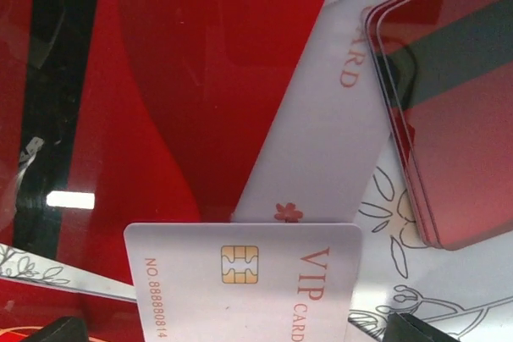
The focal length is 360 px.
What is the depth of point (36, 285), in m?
0.09
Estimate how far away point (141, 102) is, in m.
0.07
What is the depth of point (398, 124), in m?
0.07
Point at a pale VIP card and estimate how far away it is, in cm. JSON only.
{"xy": [244, 285], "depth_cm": 9.2}
